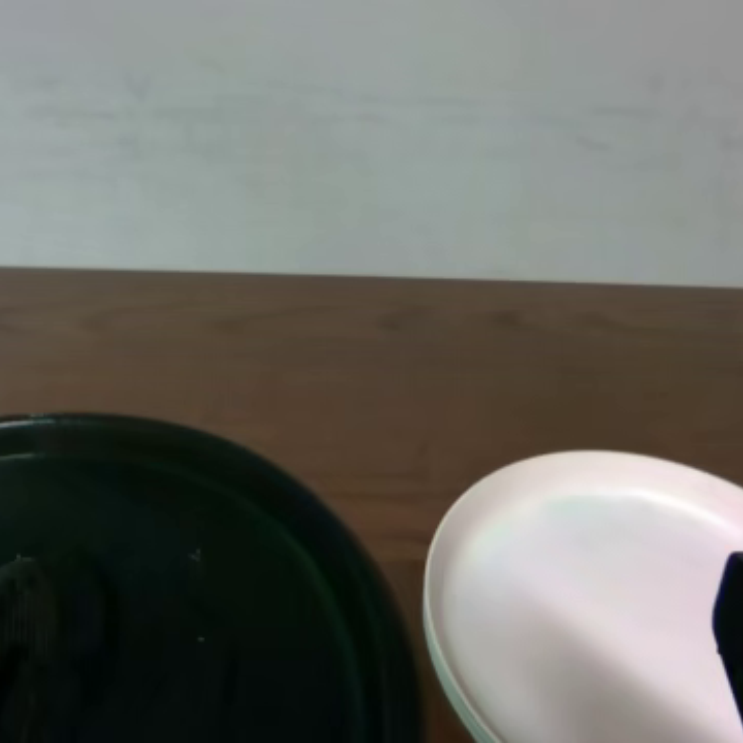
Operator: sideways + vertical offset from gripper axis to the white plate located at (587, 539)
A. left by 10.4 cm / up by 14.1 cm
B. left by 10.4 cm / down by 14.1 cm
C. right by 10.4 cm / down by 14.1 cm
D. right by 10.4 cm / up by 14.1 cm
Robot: C.
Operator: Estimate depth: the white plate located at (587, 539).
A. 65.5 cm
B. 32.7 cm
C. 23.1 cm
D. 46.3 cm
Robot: B.
